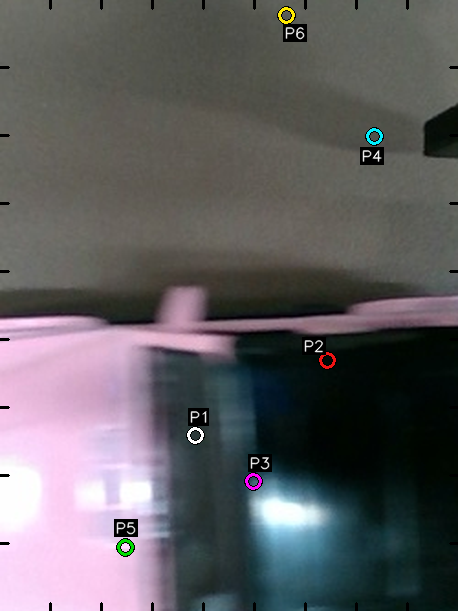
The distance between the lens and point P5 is 11.8 cm.
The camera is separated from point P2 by 10.2 cm.
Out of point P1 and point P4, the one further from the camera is point P4.
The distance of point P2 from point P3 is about 2.0 cm.
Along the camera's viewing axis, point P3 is 9.7 cm out.
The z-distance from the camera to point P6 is 14.3 cm.
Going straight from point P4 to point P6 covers 3.0 cm.
